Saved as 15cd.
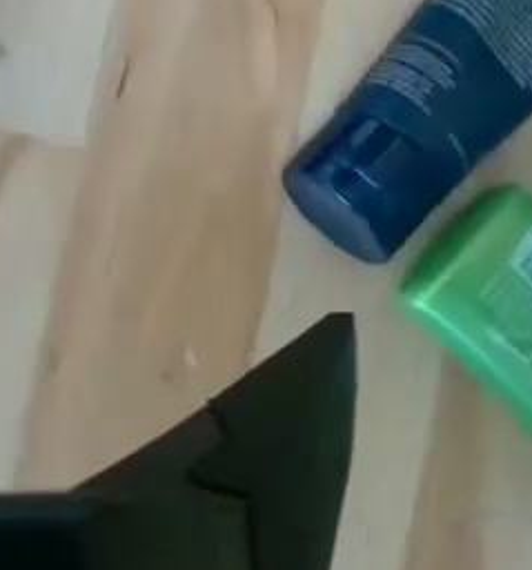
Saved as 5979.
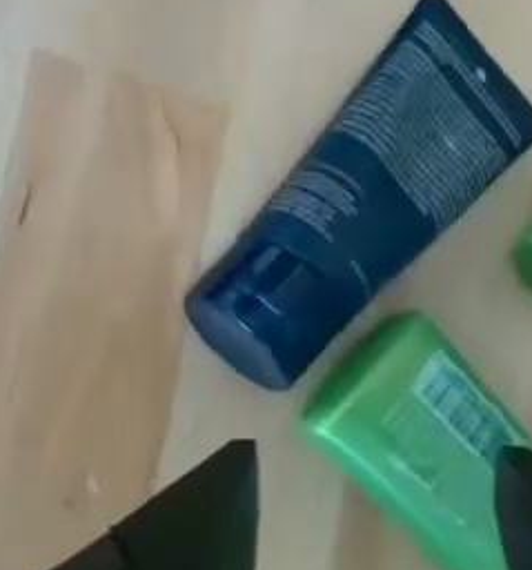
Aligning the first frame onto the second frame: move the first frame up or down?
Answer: Down
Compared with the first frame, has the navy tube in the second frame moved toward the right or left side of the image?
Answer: Left
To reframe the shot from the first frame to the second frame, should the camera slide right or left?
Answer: Right
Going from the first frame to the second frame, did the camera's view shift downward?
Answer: No
